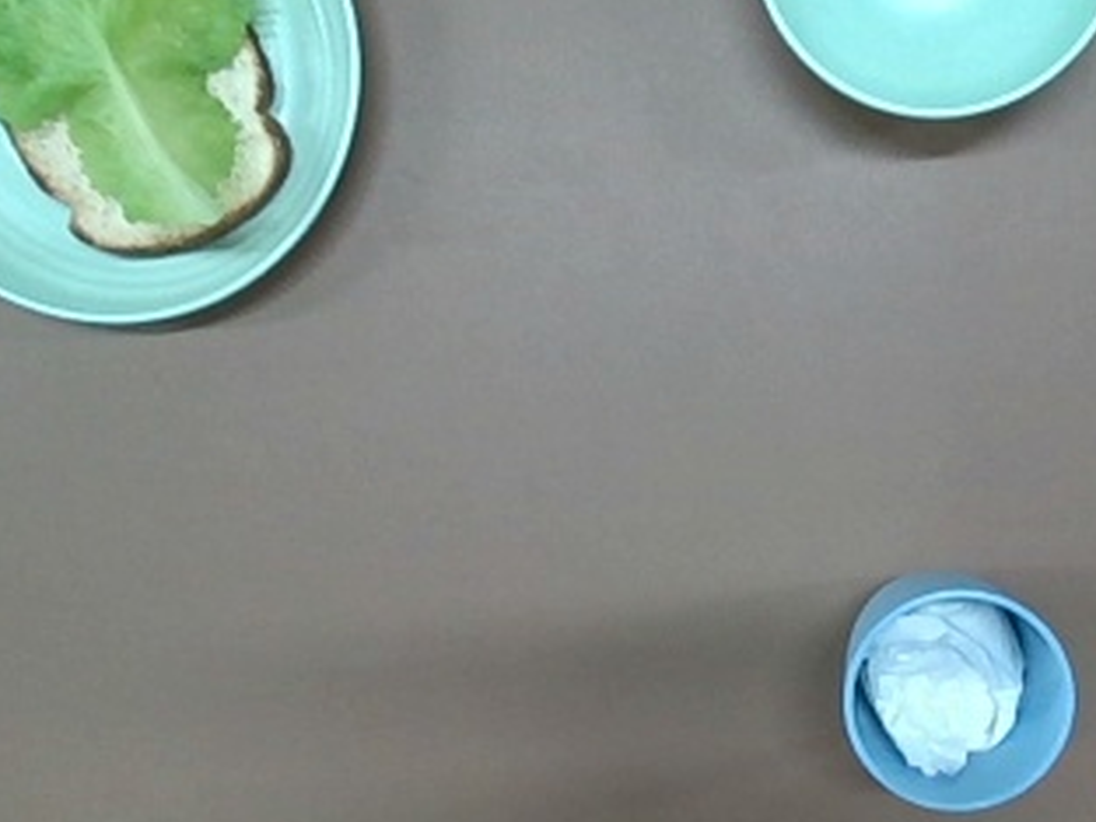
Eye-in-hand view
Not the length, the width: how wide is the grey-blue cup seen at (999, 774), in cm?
~8.6 centimetres
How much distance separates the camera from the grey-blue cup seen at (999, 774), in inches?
~19.3 inches
